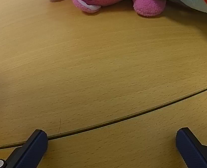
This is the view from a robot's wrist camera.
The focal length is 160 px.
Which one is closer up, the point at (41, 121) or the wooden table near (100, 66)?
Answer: The point at (41, 121)
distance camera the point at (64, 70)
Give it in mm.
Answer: Around 154 millimeters
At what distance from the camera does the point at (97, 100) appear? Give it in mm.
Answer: Around 131 millimeters
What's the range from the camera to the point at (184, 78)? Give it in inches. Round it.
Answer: Around 6 inches
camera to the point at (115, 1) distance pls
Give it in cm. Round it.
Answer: Around 21 centimeters
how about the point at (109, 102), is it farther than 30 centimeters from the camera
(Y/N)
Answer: N
